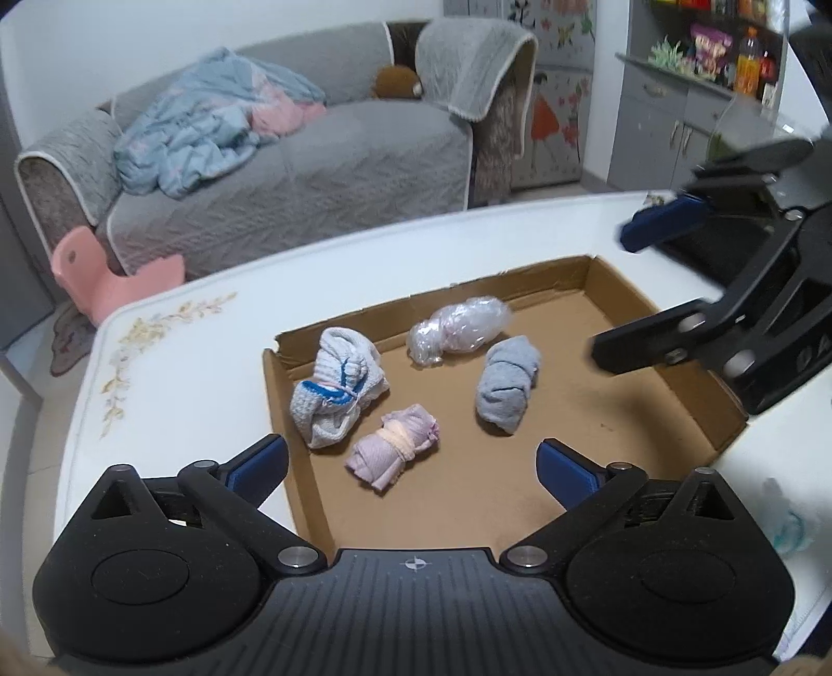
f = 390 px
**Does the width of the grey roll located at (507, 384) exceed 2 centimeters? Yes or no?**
Yes.

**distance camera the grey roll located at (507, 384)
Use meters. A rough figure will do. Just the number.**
0.27

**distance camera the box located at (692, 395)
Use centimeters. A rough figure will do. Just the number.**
28

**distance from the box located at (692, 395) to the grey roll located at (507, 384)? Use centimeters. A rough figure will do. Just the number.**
18

